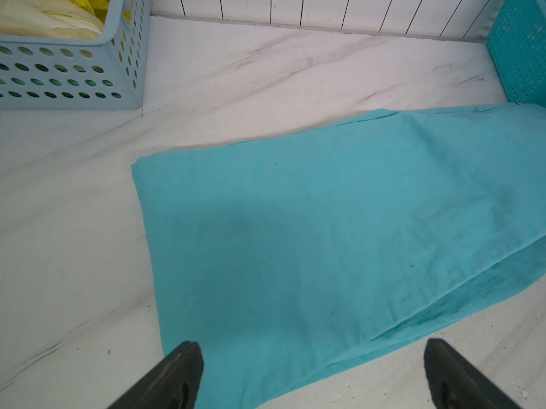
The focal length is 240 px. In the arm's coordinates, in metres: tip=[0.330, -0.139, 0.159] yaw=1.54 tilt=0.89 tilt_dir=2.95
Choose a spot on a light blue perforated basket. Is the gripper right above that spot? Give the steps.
Light blue perforated basket: at (27, 59)
Going straight down, the gripper lands at: (275, 335)
Error right in the picture ≈ -0.239 m
Error up in the picture ≈ 0.216 m
Picture right, in the arm's axes = (cos(yaw), sin(yaw)) = (cos(1.54), sin(1.54)) = (0.031, 1.000)
Picture up, in the arm's axes = (-sin(yaw), cos(yaw)) = (-1.000, 0.031)
Move = error right · picture right + error up · picture up = -0.239 · (0.031, 1.000) + 0.216 · (-1.000, 0.031) = (-0.223, -0.232) m
Target = tip + move = (0.330, -0.139) + (-0.223, -0.232) = (0.107, -0.371) m
Distance to move = √((-0.223)² + (-0.232)²) = 0.322 m
Lined up (within 0.02 m)? 0.322 ≥ 0.02, so no
